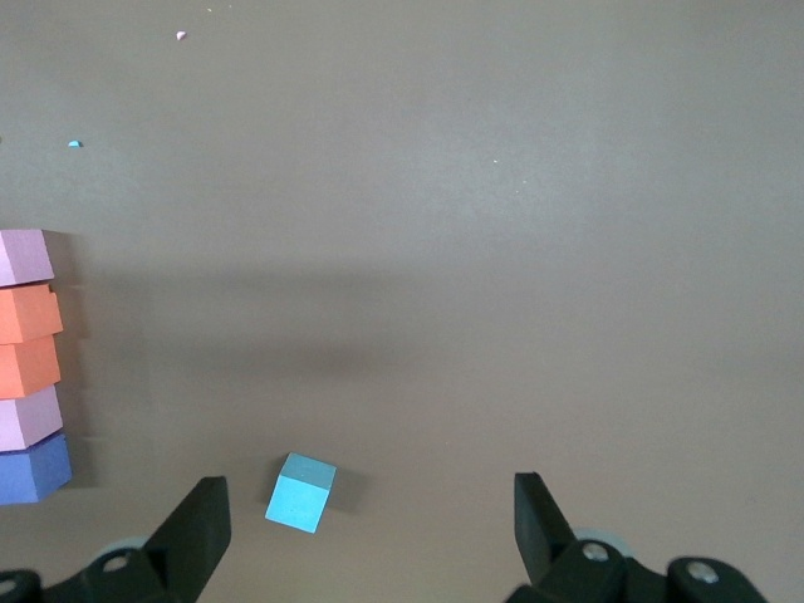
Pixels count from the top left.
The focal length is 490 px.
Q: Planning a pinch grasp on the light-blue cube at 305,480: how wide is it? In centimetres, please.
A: It's about 5.9 cm across.
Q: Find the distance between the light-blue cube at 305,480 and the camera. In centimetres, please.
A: Approximately 56.5 cm.
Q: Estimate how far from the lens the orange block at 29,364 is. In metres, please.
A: I'd estimate 0.548 m.
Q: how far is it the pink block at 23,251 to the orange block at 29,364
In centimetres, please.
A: It's about 12.8 cm.
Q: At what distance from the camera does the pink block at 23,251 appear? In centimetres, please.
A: The pink block at 23,251 sits about 53.5 cm away.
